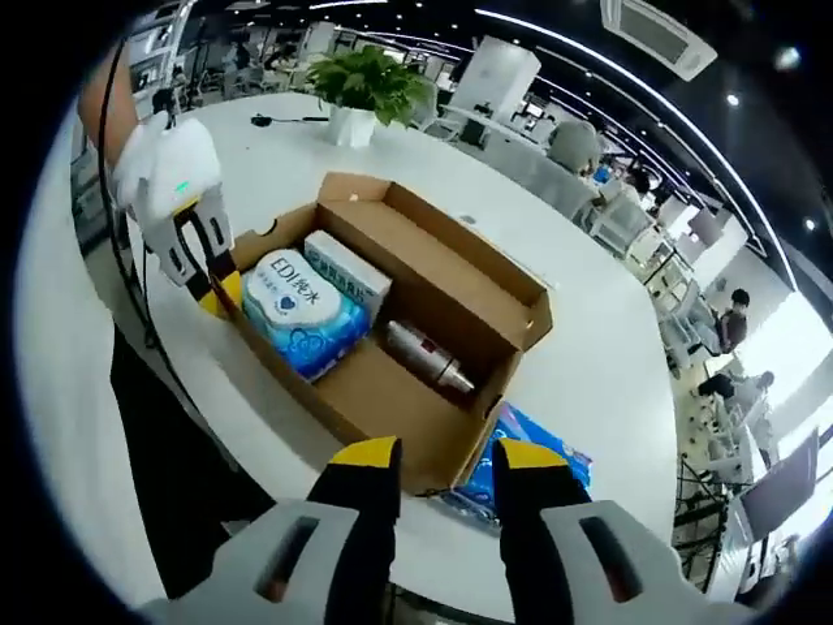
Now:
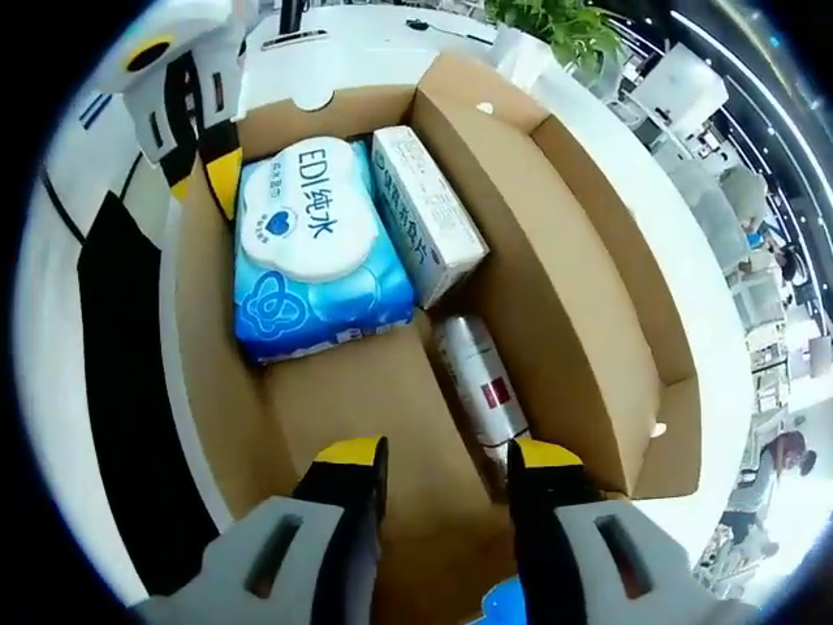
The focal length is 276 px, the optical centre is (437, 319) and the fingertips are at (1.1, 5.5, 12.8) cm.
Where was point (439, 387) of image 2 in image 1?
[399, 363]
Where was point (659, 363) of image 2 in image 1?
[518, 298]
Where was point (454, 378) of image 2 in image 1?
[404, 351]
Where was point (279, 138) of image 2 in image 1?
[252, 258]
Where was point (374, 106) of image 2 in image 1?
[297, 222]
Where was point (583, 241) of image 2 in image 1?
[437, 253]
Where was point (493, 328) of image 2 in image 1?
[411, 318]
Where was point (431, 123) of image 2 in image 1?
[330, 221]
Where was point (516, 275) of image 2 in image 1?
[412, 288]
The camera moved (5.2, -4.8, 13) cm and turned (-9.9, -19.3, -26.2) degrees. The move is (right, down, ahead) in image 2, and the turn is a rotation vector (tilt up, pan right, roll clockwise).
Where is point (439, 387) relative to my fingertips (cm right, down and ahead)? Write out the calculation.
Match in image 1: (399, 363)
Lens distortion: small
With the camera's turn undone = (399, 363) rotated by (9.9, 19.3, 26.2) degrees = (485, 316)
Shift in y = 316 - 387 = -71 px
Pixels from centre = 316 - 319 = -3 px
Depth = (focal length * move down - pixels from centre * move ahead) / shift = (276 * (-4.8) - (-3) * 13) / (-71) = (-1324.8 - (-39)) / (-71) = -1285.8 / (-71) = 18.1 cm
Right of the camera = (x - centre x) * depth / focal length = (439 - 437) * 18.1 / 276 = 0.1 cm
Down from the camera = (y - centre y) * depth / focal length = (387 - 319) * 18.1 / 276 = 4.5 cm
Offset = (right, down, depth) - fingertips = (0.1, 4.5, 18.1) - (1.1, 5.5, 12.8) = (-1.0, -1.0, 5.3) cm
Is that point where the fingertips would close? no
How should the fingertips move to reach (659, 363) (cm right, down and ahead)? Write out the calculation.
Match in image 1: (518, 298)
Lens distortion: too large to triangulate
Estimated depth ~ 19.5 cm
Right of the camera ~ 20.9 cm
Down from the camera ~ 4.2 cm
Offset = (right, down, depth) - fingertips = (20.9, 4.2, 19.5) - (1.1, 5.5, 12.8) = (19.8, -1.3, 6.7) cm
Is that point where the fingertips would close? no
